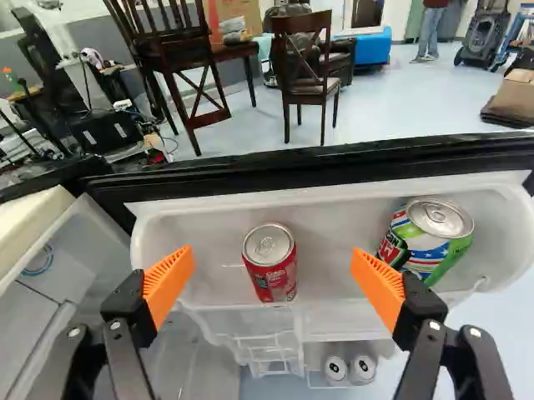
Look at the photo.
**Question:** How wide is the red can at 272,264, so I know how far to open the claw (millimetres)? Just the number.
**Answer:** 53

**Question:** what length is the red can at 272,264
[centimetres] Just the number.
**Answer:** 9.4

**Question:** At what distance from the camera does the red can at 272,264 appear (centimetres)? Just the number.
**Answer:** 18.5

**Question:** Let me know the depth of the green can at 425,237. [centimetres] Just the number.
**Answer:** 17.4

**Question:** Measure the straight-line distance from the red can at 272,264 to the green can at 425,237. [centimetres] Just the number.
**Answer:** 13.7

